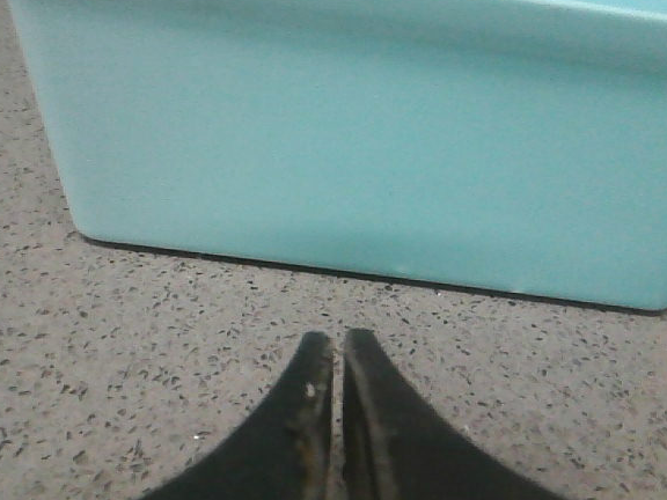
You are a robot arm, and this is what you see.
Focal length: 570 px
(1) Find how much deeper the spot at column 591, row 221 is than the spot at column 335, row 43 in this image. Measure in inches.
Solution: ~1.2 in.
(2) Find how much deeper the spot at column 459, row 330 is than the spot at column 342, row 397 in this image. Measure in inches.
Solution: ~3.7 in.
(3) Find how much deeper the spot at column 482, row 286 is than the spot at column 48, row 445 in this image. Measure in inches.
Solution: ~2.3 in.
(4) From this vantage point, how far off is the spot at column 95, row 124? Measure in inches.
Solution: ~6.8 in.
